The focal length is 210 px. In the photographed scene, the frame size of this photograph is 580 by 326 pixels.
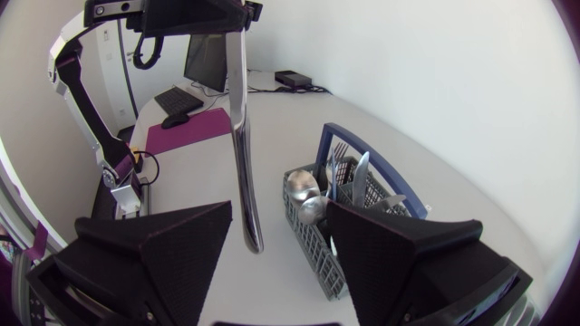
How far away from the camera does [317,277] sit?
30.5cm

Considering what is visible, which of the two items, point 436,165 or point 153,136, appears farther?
point 153,136

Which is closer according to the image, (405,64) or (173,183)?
(173,183)

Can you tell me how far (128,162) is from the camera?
355 millimetres

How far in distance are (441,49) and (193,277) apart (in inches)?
31.32

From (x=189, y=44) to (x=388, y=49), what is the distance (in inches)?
48.60

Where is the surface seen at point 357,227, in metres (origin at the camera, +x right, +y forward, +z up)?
(0.031, 0.077, -0.031)

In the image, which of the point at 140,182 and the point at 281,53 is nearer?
the point at 140,182

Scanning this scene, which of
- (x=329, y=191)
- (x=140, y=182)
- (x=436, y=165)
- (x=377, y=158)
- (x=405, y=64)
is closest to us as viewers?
(x=377, y=158)

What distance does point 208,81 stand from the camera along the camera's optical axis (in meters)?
0.975

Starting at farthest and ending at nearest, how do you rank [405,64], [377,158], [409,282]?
[405,64] > [377,158] > [409,282]

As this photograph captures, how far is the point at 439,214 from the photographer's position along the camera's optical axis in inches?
15.53

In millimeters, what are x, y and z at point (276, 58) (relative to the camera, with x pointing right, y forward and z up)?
(-38, 1469, 724)

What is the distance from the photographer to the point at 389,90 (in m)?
0.730

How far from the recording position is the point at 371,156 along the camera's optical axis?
23.1 centimetres

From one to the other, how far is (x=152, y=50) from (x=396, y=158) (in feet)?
8.667

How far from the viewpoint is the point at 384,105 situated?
2.535 ft

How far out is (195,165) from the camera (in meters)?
0.562

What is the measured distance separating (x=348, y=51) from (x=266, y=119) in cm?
51.4

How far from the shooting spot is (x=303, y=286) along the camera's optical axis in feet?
0.966

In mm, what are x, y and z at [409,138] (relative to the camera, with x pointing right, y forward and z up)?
(498, 695, 57)

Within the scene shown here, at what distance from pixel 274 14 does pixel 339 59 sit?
0.774 meters

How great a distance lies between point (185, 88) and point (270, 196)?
109.5 centimetres
